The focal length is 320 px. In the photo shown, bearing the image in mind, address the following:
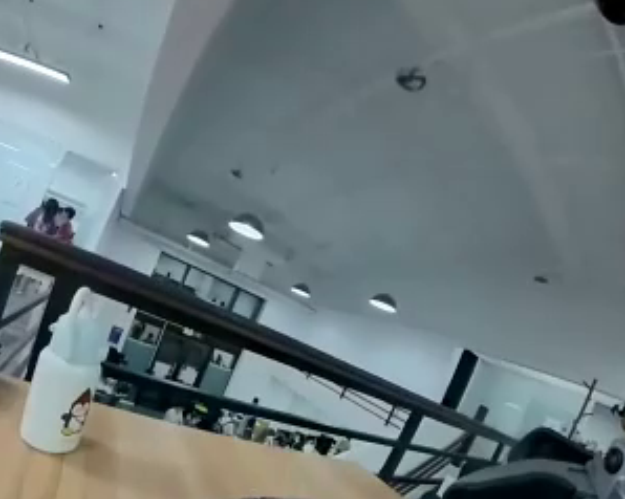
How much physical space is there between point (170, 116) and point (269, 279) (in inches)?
204.62

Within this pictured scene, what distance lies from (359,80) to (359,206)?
6.973 ft

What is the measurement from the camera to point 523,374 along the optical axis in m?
5.215

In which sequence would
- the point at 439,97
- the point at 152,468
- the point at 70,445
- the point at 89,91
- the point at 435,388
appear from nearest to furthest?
the point at 70,445
the point at 152,468
the point at 439,97
the point at 89,91
the point at 435,388

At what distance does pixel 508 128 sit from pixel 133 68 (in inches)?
166.72

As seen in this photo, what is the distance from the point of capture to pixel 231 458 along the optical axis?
1.617ft

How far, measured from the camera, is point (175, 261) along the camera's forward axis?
6.354m

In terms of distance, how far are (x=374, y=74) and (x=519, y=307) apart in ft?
14.667

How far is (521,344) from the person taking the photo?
16.821 feet

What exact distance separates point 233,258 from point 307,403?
3.569m

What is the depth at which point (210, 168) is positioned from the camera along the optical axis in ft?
16.999

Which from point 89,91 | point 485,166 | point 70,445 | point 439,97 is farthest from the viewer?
point 89,91

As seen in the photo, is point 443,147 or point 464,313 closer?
point 443,147

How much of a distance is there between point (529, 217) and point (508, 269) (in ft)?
4.308

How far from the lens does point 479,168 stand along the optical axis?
11.147 feet

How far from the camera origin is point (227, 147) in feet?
15.017

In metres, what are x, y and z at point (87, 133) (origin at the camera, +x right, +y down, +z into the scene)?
(-3.377, -2.048, 4.324)

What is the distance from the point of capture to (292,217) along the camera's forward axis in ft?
18.754

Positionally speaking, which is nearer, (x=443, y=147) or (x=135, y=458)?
(x=135, y=458)

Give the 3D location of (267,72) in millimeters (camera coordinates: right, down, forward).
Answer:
(-399, -1827, 3211)

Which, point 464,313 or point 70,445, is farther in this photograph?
point 464,313

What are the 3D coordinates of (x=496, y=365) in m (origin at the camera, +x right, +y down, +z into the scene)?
(3.655, 2.041, 5.616)

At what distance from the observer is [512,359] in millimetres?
5291
